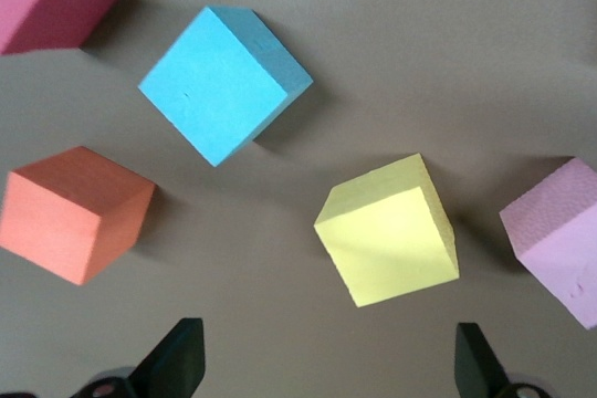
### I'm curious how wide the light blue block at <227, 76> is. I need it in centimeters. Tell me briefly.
About 7.7 cm across.

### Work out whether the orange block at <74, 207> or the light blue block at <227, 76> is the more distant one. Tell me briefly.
The orange block is more distant.

